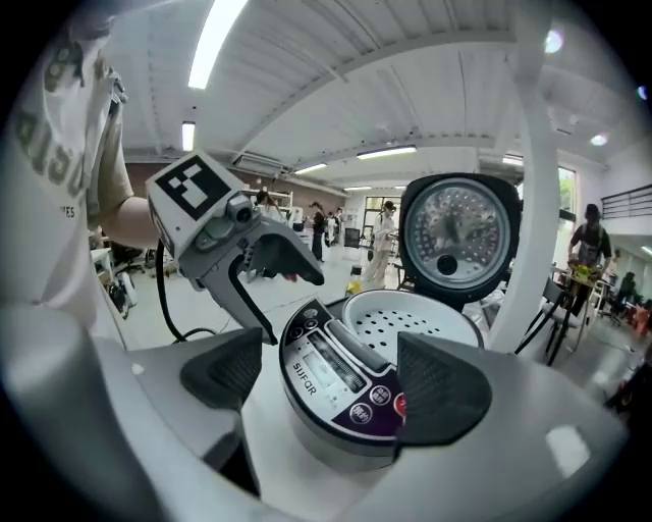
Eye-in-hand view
Quick sanity check: the panel @ (332, 366) more than 20 centimetres out from the camera?
No
Need the closer of pixel (300, 241) and pixel (200, 249) to the camera.
Pixel (200, 249)
Where in the image can you see the lid?
(458, 236)
Camera-wise, pixel (457, 306) or pixel (322, 131), which is closer?
Pixel (457, 306)
